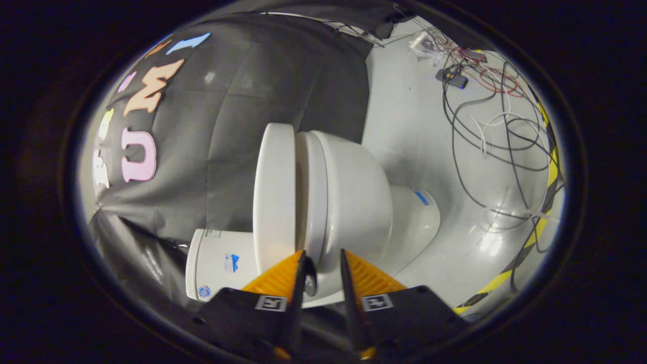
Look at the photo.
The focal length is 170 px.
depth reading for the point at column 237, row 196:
665 millimetres
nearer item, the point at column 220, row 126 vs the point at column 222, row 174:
The point at column 220, row 126
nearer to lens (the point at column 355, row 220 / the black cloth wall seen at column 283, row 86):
The point at column 355, row 220
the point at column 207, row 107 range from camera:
458 millimetres
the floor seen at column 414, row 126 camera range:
492 millimetres
